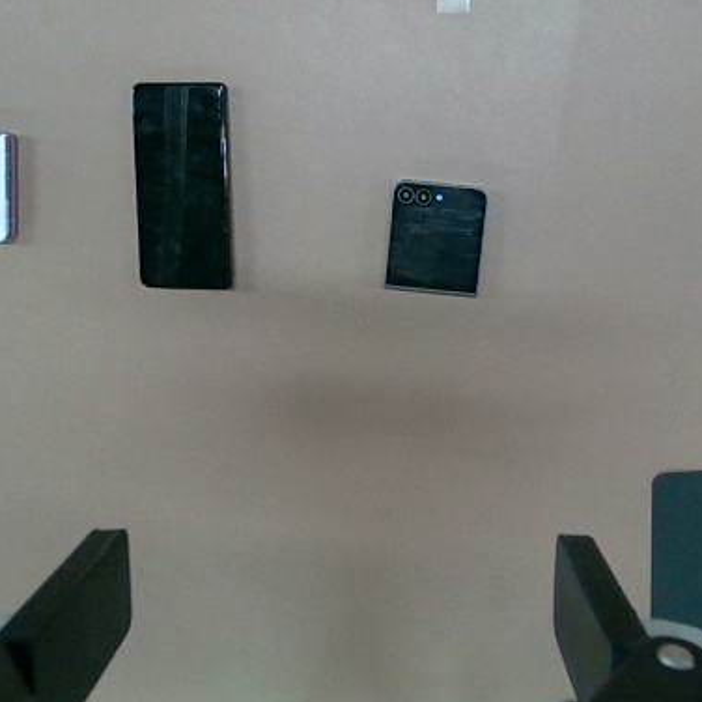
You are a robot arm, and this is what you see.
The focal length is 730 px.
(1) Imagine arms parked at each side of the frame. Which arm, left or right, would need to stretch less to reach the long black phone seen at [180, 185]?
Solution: left
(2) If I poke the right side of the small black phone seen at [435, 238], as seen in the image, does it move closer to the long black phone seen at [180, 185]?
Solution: yes
